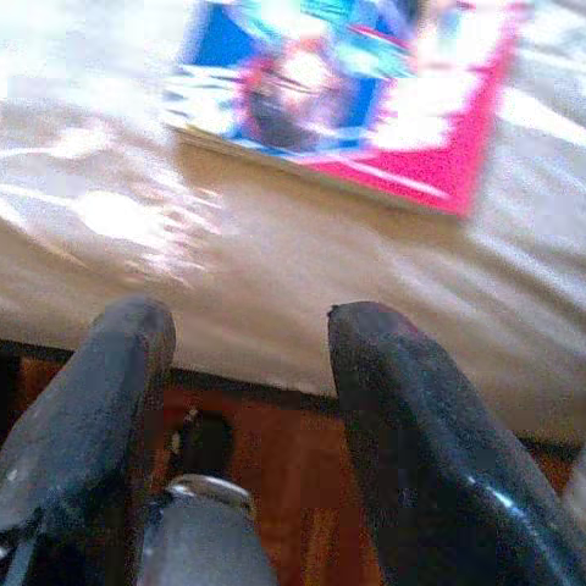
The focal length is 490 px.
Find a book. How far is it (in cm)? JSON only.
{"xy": [366, 97], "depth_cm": 20.0}
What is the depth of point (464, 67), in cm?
20.1
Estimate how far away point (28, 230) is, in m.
0.214
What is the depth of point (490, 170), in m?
0.208
